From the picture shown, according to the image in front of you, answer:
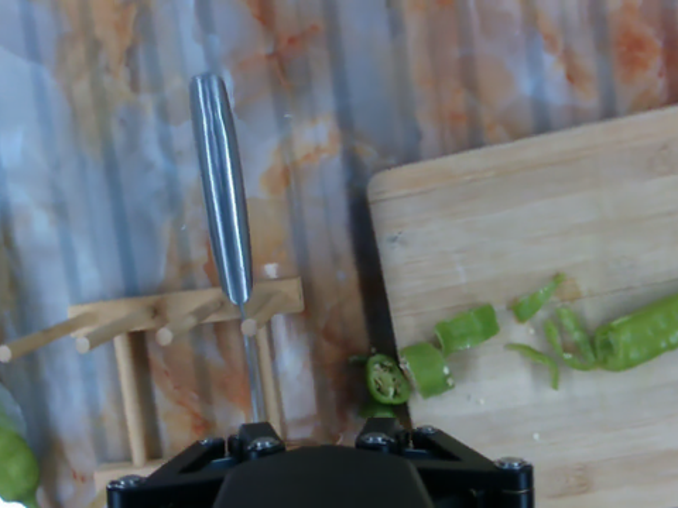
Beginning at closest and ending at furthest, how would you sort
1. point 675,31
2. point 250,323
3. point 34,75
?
point 250,323 < point 675,31 < point 34,75

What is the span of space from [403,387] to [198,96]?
212 millimetres

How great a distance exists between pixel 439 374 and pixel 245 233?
0.480 feet

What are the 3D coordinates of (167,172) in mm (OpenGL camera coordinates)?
(-115, 54, -426)

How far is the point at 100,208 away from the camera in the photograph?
434 millimetres

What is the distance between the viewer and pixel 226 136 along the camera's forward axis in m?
0.33

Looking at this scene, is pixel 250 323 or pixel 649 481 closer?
pixel 250 323

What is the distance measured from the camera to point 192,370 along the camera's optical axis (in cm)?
43.6

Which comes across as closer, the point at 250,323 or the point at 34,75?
the point at 250,323

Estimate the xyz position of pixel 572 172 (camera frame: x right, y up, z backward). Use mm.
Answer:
(139, 48, -385)

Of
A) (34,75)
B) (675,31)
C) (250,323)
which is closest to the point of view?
(250,323)

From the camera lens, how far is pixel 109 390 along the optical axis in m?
0.44

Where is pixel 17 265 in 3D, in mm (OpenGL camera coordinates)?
(-225, -8, -444)

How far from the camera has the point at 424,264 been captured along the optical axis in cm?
39.7

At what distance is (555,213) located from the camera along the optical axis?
388mm

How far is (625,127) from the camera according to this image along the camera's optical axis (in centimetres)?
38.1

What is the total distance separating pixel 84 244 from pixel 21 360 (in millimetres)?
97

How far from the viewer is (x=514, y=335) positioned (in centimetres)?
39.4

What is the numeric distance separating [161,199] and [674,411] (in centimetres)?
35.0

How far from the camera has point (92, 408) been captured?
44.7 centimetres

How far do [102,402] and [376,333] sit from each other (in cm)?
20.0

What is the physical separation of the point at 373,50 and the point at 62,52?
208 millimetres
